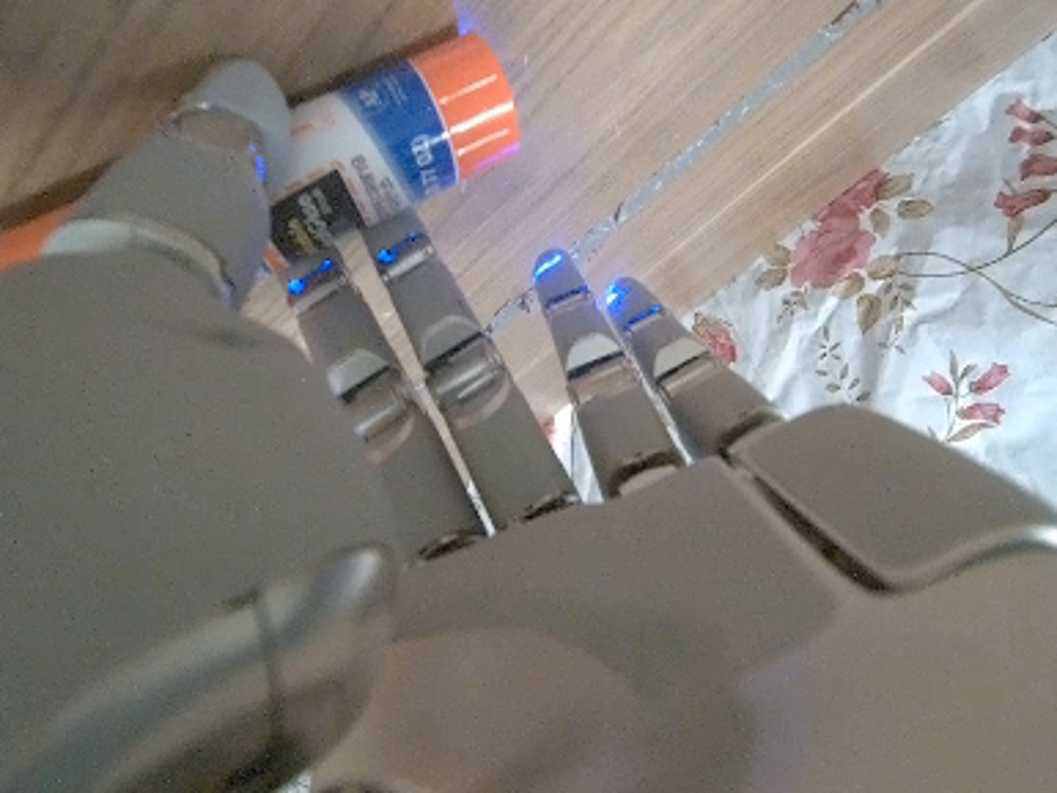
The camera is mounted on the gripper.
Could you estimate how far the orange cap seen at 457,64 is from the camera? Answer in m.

approx. 0.130 m

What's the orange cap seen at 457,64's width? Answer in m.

approx. 0.016 m

